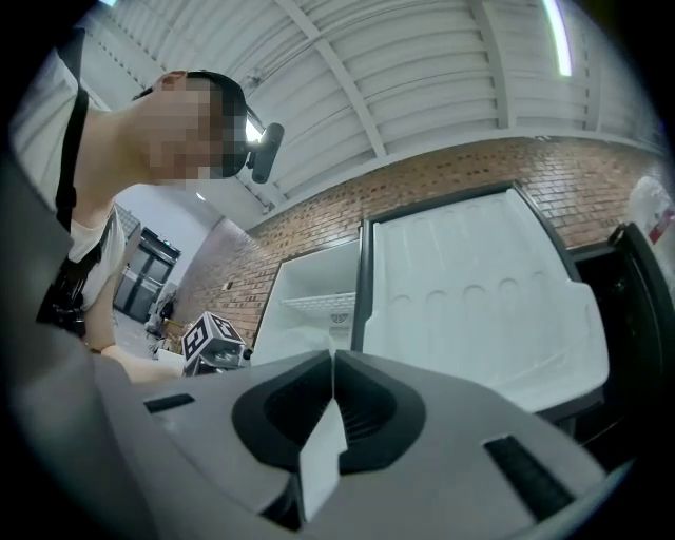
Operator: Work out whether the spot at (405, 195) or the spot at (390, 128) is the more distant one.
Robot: The spot at (390, 128).
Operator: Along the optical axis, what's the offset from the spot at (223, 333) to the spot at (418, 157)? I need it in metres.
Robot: 0.95 m.
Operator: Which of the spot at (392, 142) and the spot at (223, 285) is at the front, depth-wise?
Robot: The spot at (392, 142).
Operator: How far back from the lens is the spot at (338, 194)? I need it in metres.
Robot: 1.45 m.
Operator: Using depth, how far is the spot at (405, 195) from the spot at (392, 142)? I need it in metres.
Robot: 0.91 m.
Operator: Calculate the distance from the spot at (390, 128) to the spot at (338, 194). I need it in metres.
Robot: 0.90 m.
